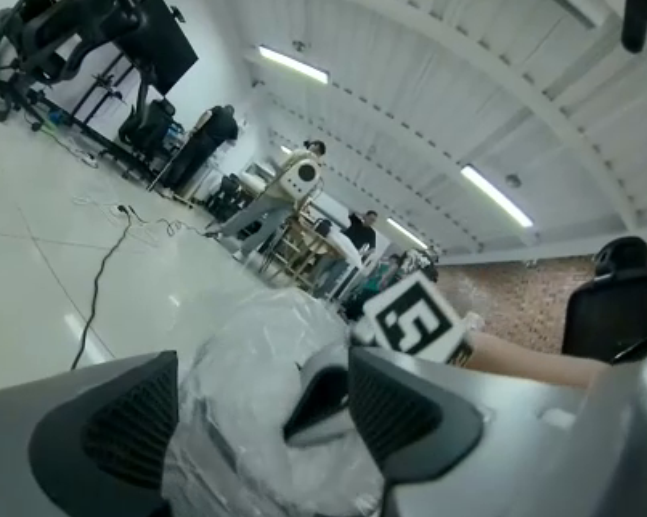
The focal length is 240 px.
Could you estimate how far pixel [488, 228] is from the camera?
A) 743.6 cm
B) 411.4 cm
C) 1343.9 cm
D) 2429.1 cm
B) 411.4 cm
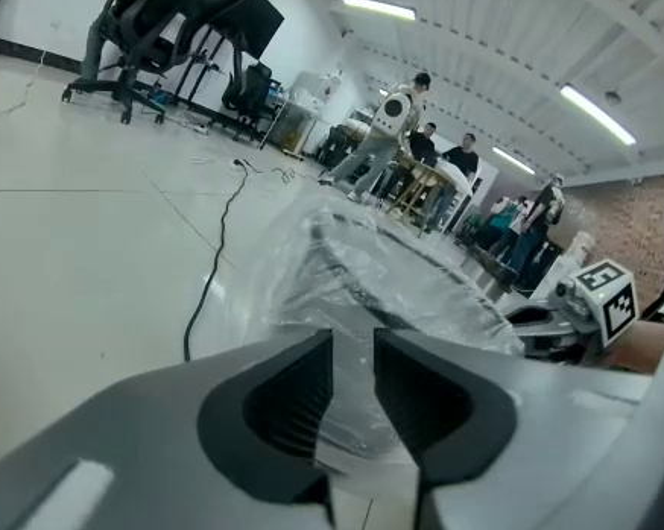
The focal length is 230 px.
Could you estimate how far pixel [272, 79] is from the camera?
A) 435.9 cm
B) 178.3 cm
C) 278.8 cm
C) 278.8 cm
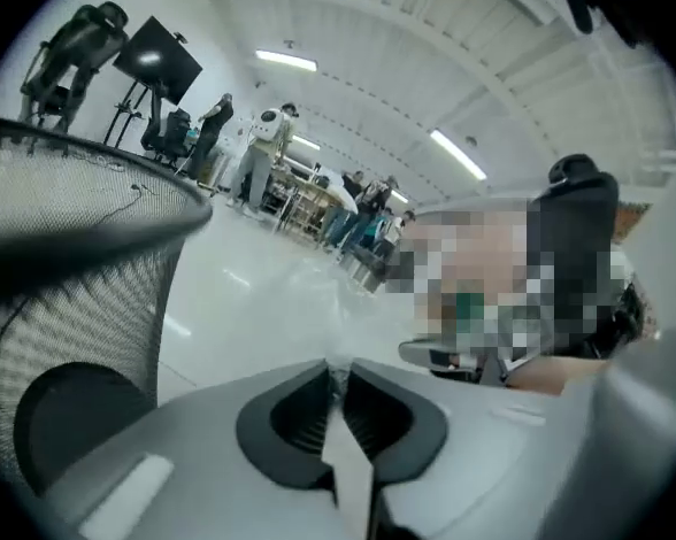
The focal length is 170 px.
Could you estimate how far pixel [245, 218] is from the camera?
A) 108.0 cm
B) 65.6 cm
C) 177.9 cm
C) 177.9 cm
